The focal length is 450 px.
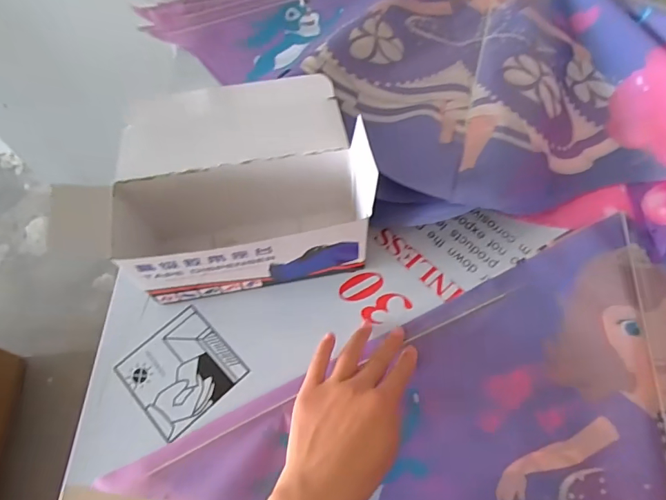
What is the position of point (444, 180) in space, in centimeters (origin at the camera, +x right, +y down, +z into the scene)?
(10.7, -6.6, 42.9)

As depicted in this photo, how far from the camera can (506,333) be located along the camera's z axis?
42.6 centimetres

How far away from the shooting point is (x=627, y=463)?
366 millimetres

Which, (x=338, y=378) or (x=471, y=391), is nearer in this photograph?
(x=338, y=378)

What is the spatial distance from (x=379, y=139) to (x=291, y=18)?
296mm

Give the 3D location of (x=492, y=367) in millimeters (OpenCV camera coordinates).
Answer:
(148, 109, 415)

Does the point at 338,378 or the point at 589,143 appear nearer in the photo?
the point at 338,378

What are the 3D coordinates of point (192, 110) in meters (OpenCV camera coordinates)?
(-0.131, -0.130, 0.422)

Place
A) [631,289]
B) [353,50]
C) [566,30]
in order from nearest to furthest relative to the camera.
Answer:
[631,289], [353,50], [566,30]

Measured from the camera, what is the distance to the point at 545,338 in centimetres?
41.8

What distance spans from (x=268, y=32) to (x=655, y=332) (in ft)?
1.90

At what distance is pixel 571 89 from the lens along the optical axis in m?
0.54

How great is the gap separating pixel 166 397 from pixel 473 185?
1.131ft

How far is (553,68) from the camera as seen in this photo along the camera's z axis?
1.728 feet

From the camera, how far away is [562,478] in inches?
14.49

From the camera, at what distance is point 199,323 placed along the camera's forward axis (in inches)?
17.41

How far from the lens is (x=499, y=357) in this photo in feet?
1.37

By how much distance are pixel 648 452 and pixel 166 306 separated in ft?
1.45

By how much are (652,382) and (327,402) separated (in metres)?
0.29

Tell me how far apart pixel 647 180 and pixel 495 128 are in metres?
0.18

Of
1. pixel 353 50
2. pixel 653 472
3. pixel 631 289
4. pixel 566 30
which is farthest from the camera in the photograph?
pixel 566 30

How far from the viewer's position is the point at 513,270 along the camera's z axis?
45.4cm

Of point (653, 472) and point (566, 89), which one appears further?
point (566, 89)
